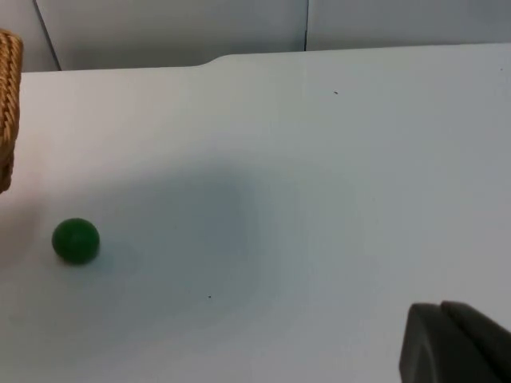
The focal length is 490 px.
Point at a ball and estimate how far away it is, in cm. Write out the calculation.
Position in the image: (75, 239)
Edges: (75, 218), (75, 263)
Size in the image = 263 - 218 = 45 px
Real size: about 4.5 cm
Depth = focal length * real size / size in the image = 490 * 4.5 / 45 = 49.0 cm
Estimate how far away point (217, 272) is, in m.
0.479
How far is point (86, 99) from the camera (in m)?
0.699
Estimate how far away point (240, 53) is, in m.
0.812
